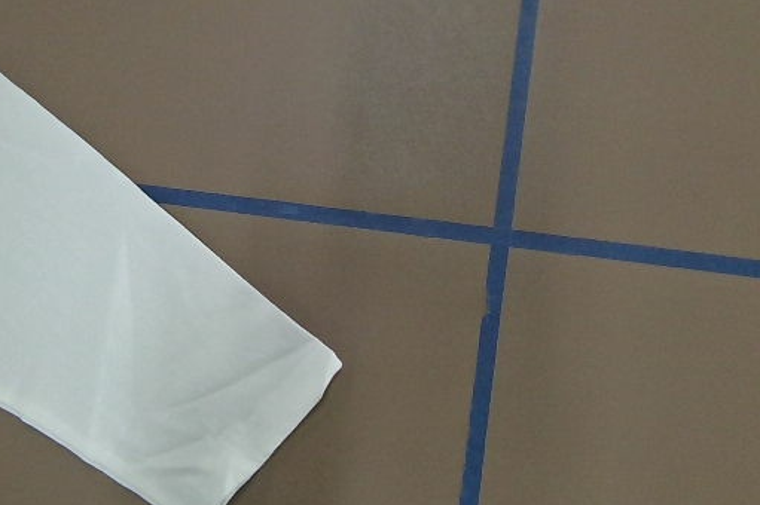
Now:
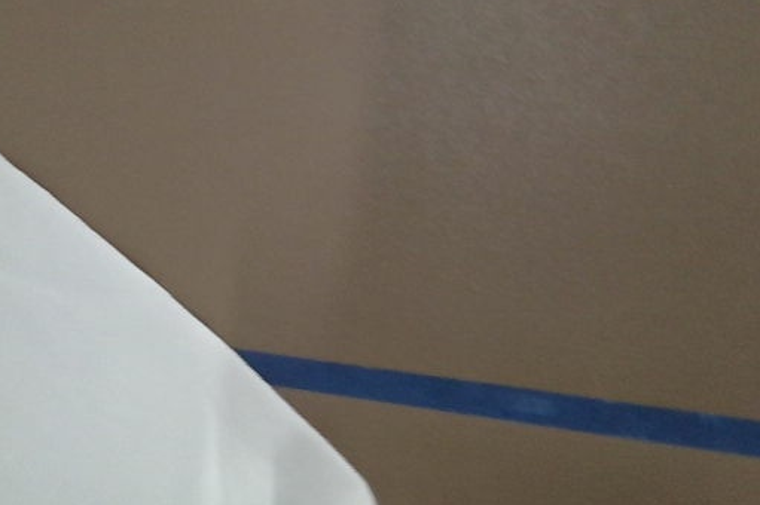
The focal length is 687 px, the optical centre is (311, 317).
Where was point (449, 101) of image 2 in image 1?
[208, 40]
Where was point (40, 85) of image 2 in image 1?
out of view
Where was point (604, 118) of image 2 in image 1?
[286, 55]
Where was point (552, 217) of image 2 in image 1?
[256, 105]
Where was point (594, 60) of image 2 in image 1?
[283, 25]
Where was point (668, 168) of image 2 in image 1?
[315, 83]
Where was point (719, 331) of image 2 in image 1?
[333, 167]
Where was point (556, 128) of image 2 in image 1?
[262, 59]
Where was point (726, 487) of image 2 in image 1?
[330, 245]
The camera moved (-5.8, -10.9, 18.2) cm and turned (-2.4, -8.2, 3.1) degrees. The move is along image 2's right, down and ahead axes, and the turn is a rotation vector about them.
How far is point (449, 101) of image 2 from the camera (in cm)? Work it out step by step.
Match in image 1: (208, 40)
Lens distortion: small
With the camera's turn undone = (208, 40) rotated by (2.4, 8.2, -3.1) degrees = (290, 13)
Parallax in x = 290 - 449 = -159 px
Pixels from centre = 290 - 311 = -21 px
Depth = (focal length · move right - pixels from centre · move ahead) / parallax = (687 · (-5.8) - (-21) · 18.2) / (-159) = (-3984.6 - (-382.2)) / (-159) = -3602.4 / (-159) = 22.7 cm
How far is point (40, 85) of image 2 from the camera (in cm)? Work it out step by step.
Match in image 1: out of view, so can't triangulate
Estimated depth ≈ 26.3 cm
